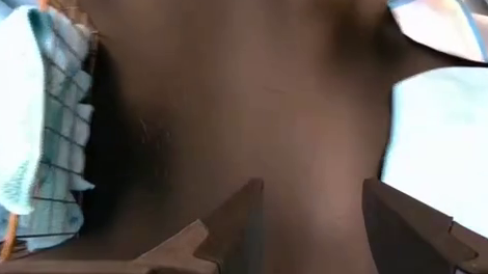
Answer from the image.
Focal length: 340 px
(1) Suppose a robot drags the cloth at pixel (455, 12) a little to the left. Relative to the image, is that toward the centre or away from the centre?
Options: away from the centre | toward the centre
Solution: toward the centre
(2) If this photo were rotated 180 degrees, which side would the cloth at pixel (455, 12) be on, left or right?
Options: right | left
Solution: left
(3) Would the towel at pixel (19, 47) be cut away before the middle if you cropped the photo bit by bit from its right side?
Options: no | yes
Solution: no
